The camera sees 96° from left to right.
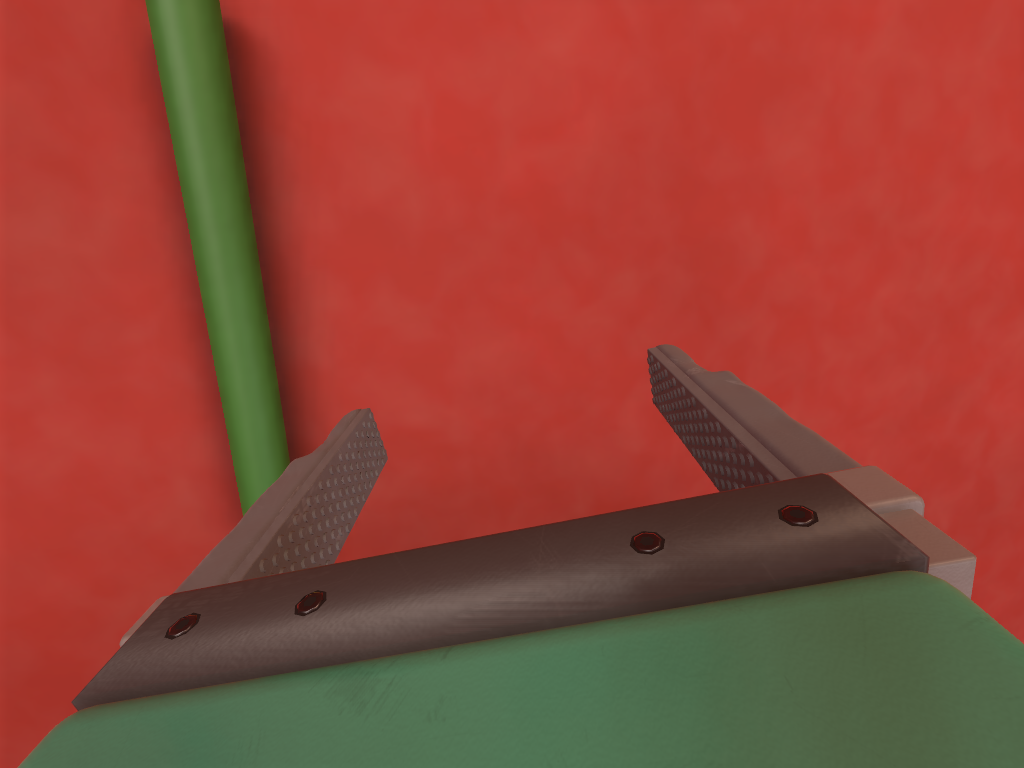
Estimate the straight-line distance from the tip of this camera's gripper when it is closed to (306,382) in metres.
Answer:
0.213

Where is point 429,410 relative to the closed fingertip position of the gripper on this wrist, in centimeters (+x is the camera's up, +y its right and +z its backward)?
(-1.2, -6.4, -17.6)

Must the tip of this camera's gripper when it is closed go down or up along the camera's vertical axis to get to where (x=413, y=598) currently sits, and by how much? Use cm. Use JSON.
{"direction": "down", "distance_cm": 2.2}

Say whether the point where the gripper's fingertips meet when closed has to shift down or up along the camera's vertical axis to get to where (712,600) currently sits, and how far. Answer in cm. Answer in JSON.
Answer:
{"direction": "down", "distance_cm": 1.7}

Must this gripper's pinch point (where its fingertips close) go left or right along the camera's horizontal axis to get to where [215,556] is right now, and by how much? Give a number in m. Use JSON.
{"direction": "left", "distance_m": 0.068}

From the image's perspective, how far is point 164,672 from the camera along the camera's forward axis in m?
0.063

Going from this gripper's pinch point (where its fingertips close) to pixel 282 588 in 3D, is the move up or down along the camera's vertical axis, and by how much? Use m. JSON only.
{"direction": "down", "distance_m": 0.024}

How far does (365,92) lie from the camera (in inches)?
11.69

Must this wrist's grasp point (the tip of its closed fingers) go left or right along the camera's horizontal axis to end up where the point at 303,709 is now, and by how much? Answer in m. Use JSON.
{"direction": "left", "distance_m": 0.023}

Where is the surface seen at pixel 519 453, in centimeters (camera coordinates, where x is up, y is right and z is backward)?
(-5.8, 0.6, -38.7)

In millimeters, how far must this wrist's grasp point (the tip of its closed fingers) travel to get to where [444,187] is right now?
204

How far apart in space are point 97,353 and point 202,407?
0.227 feet

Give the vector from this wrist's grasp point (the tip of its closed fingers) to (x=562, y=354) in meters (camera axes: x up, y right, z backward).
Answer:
(0.032, 0.041, -0.186)

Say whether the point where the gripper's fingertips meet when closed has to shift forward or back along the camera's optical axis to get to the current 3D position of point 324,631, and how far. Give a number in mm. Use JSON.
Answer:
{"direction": "back", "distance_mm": 122}

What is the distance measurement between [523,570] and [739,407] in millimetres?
78

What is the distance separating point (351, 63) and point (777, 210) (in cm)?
33.3

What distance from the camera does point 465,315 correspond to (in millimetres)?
348

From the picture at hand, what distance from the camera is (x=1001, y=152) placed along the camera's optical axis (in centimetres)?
40.6

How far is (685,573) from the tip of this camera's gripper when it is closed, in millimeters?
129

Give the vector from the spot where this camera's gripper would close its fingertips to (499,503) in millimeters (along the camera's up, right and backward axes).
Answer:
(-93, -11, -210)
